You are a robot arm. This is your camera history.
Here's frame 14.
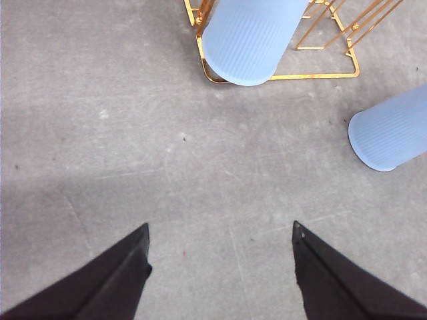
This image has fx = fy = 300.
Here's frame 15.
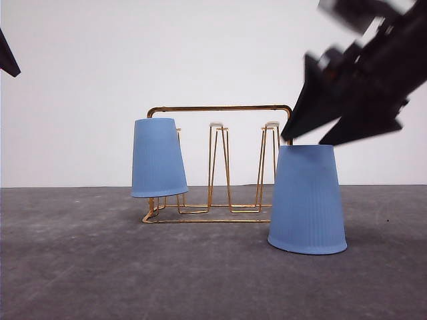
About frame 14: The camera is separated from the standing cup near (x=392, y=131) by thirty-four centimetres.
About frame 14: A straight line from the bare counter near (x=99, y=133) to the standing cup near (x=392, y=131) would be thirty-one centimetres long.
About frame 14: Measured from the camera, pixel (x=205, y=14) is thirty-three centimetres away.
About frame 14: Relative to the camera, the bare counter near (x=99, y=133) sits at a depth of twenty-nine centimetres.
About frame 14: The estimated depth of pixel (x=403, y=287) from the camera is thirty-four centimetres.
